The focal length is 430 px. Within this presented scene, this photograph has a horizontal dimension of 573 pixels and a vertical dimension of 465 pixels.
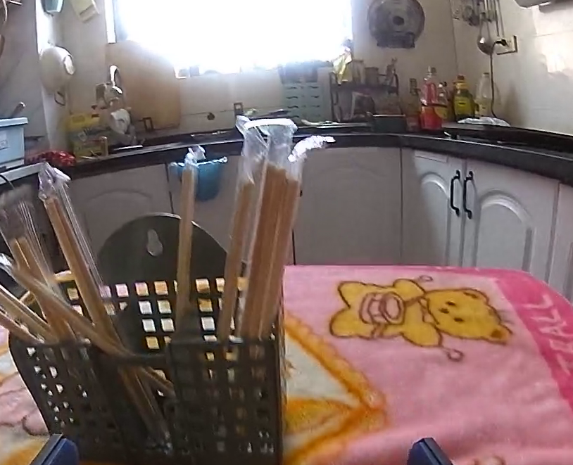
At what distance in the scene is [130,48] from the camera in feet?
5.916

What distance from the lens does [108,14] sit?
69.97 inches

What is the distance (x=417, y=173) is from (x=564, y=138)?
52.3 cm

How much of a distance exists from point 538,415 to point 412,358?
5.29 inches

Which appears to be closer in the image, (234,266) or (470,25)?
(234,266)

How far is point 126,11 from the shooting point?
1856 mm

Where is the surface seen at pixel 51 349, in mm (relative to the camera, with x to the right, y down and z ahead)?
(-147, 68, 233)

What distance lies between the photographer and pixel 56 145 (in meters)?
1.657

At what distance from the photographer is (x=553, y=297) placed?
486mm

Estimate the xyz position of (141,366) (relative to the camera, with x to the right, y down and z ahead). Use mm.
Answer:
(-84, 76, 233)

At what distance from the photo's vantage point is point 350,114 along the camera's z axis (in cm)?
190.1

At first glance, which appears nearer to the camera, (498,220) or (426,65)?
(498,220)

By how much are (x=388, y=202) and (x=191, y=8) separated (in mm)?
1330

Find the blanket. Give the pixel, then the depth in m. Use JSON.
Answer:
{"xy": [493, 399], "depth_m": 0.312}

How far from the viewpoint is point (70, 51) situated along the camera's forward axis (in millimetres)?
1748

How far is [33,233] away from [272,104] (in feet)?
6.118

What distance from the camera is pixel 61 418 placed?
249 millimetres

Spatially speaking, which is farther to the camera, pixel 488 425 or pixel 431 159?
pixel 431 159
